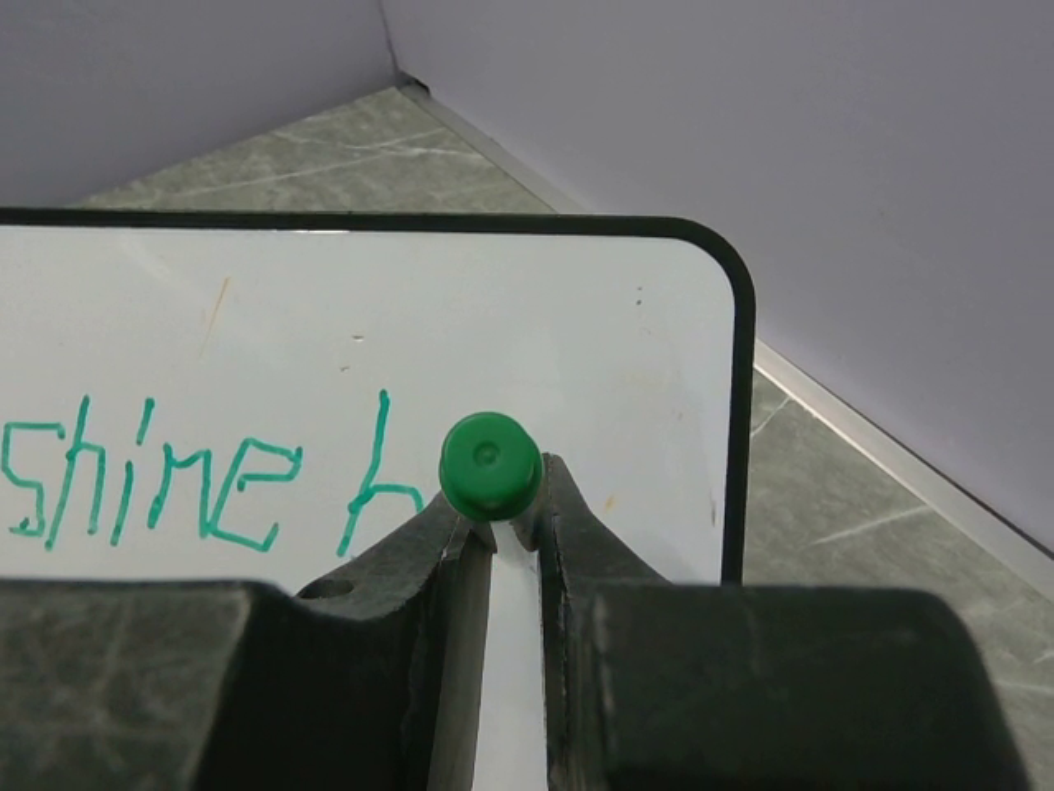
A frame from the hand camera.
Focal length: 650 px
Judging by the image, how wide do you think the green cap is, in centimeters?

1.5 cm

